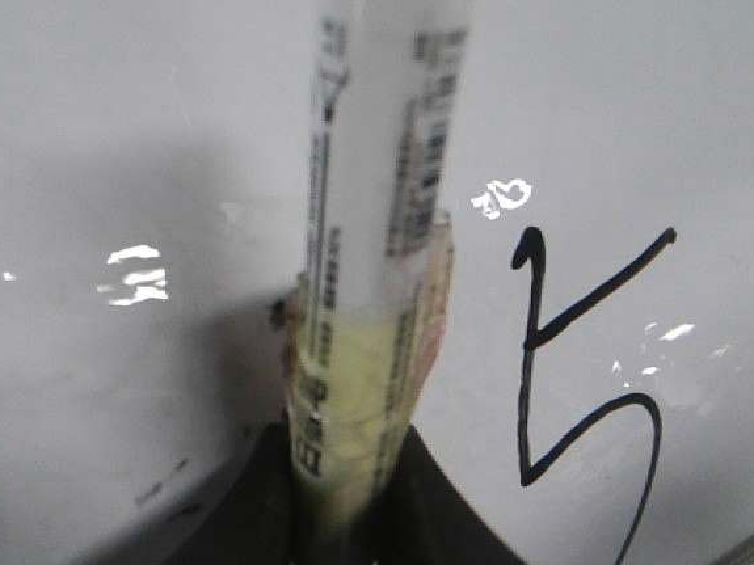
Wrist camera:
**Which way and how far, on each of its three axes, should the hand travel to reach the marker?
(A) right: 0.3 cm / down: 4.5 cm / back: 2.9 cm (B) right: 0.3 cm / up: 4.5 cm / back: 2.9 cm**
B

